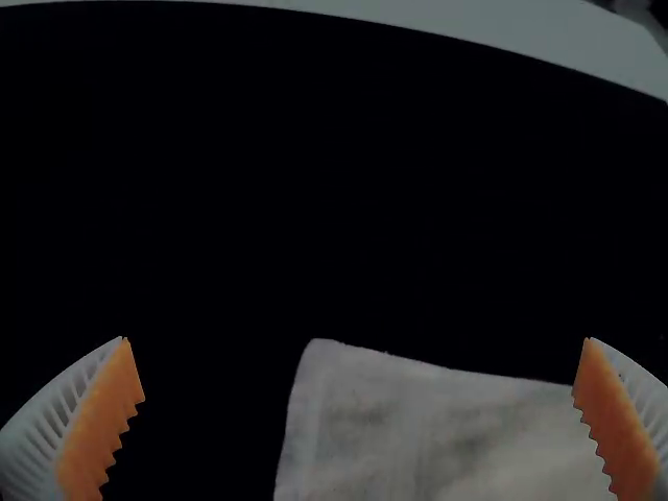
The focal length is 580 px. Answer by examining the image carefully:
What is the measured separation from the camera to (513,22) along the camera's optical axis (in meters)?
0.704

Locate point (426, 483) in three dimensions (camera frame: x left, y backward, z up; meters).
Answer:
(-0.038, -0.323, -0.134)

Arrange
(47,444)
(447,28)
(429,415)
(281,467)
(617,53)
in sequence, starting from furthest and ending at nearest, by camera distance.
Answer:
(617,53), (447,28), (429,415), (281,467), (47,444)

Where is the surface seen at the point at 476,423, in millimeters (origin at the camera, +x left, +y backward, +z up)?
(-73, -358, -106)

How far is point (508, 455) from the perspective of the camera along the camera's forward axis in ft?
1.153

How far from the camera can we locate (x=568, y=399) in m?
0.390

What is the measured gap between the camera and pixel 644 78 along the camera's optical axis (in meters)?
0.775

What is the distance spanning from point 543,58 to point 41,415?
2.349 ft

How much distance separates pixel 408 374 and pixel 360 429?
52 mm

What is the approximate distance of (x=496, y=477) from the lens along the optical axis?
340 millimetres

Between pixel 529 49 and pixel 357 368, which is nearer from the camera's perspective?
pixel 357 368

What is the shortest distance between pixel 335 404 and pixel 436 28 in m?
0.471

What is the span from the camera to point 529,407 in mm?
376

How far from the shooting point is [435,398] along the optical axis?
358 millimetres

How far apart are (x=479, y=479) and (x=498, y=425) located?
4.2 cm

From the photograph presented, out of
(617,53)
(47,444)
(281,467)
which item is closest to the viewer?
(47,444)

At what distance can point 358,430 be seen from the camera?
33.0 centimetres

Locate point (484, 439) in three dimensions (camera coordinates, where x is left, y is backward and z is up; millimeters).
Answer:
(-79, -352, -116)

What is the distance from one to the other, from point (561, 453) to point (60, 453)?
1.168 feet

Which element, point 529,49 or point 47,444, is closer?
point 47,444

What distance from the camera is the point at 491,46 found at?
25.27 inches

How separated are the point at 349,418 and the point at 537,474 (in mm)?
137
